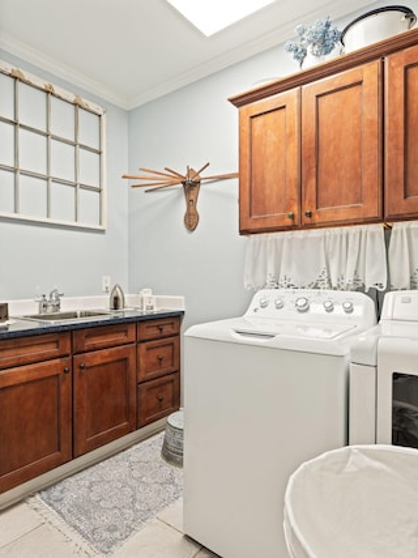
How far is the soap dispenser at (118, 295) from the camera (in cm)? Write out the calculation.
Opposite edges: (117, 283), (117, 310)
True size ≈ 22.8 cm
Apparent size = 310 - 283 = 27 px
Focal length ≈ 350 px
Distance from the camera = focal length · true size / apparent size = 350 · 22.8 / 27 = 295.6 cm
